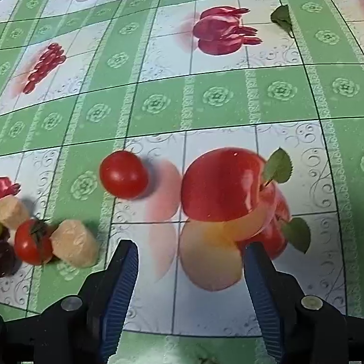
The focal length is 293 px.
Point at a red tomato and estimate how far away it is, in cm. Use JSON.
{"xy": [124, 174], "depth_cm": 17.3}
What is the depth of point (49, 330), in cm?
6.0
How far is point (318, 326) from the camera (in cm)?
6.5
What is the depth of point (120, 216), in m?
0.186
